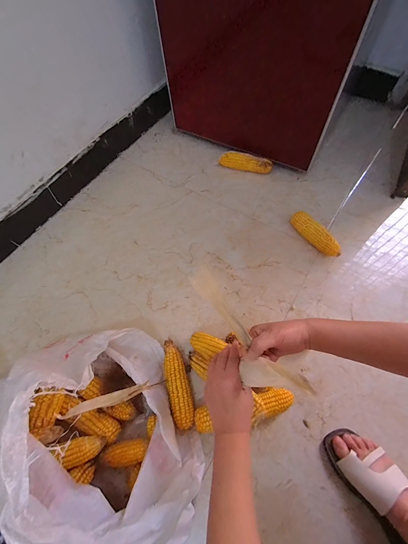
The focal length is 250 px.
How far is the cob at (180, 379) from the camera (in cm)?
56.1
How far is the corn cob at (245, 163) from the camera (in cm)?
85.2
